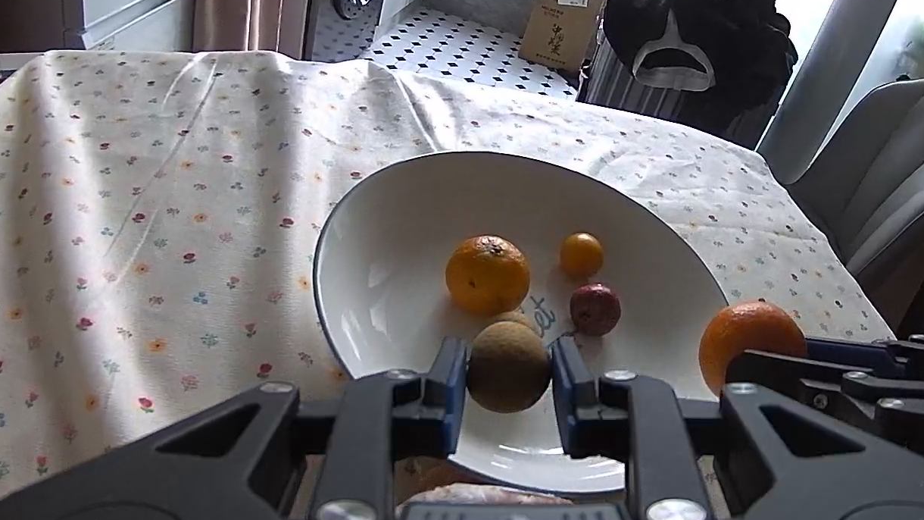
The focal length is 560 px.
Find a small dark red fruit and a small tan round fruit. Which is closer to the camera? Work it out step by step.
Small dark red fruit: at (592, 304), depth ≈ 28.1 cm
Small tan round fruit: at (508, 361), depth ≈ 13.6 cm
Comparison: 13.6 < 28.1
Answer: small tan round fruit
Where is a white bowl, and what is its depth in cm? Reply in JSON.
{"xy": [390, 235], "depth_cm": 27.9}
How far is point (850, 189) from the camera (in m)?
1.12
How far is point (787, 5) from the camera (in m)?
1.58
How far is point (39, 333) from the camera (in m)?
0.19
